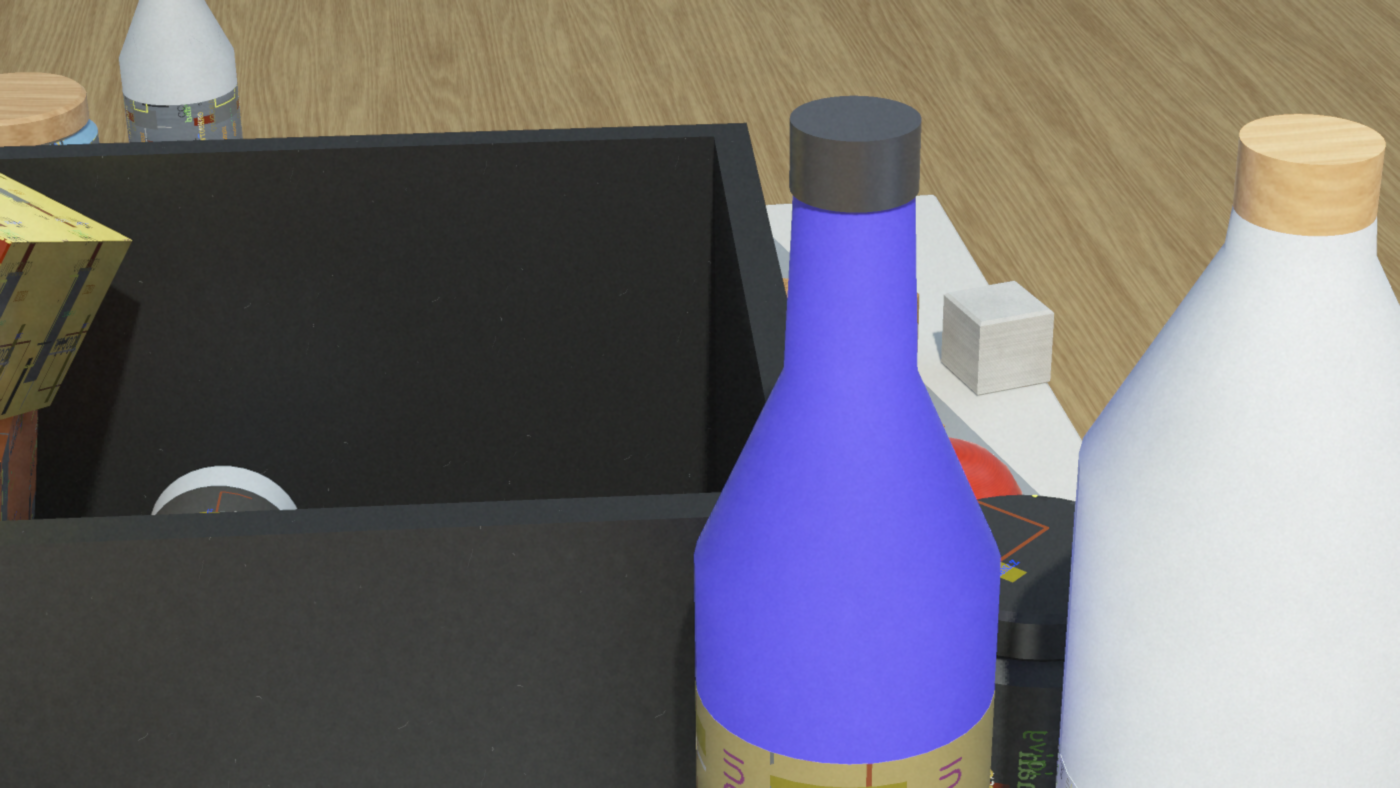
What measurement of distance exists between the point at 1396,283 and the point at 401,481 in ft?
7.430

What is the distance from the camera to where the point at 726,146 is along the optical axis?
2.978 feet

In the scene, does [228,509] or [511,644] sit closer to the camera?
[511,644]

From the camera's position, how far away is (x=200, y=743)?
0.682 metres

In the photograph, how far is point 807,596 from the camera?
57.9 centimetres

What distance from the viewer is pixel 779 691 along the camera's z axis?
59.0cm

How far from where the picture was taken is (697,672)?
620mm

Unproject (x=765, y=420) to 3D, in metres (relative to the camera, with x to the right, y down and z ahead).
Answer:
(0.016, 0.006, 0.591)

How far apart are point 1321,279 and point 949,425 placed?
56.2 centimetres

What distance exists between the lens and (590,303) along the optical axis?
94.5cm

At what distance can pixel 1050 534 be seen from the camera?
69.4 cm

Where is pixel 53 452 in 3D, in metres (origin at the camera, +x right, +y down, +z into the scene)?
(-0.251, 0.023, 0.958)

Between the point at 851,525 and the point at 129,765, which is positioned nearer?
the point at 851,525

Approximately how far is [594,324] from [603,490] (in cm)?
7.3

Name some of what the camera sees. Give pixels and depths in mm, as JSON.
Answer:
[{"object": "cube", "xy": [997, 337], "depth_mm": 1092}]

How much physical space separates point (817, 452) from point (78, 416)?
0.461 metres

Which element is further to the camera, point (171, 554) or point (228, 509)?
point (228, 509)

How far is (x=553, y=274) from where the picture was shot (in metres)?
0.938
